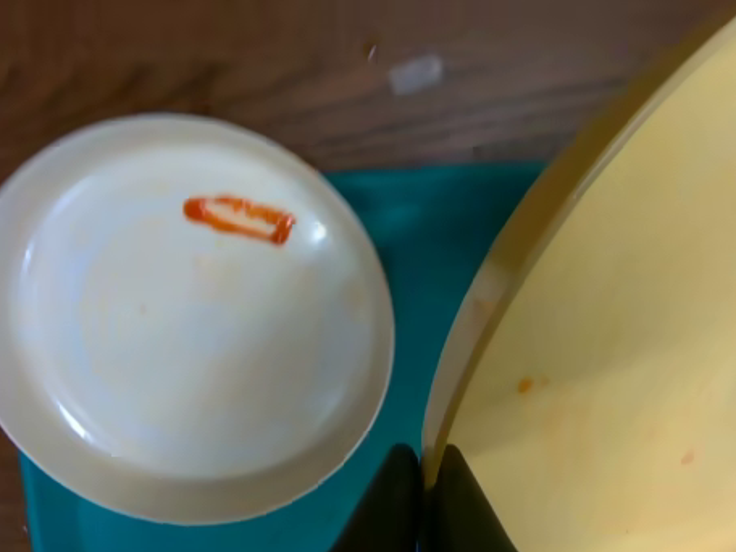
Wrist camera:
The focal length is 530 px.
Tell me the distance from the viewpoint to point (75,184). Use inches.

9.8 inches

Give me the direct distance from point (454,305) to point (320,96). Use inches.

4.8 inches

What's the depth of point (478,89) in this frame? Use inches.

9.9 inches

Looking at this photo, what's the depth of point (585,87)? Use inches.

9.7 inches

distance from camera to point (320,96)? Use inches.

10.2 inches

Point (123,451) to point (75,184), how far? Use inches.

5.2 inches

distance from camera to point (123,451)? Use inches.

11.0 inches

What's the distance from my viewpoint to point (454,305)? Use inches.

10.2 inches

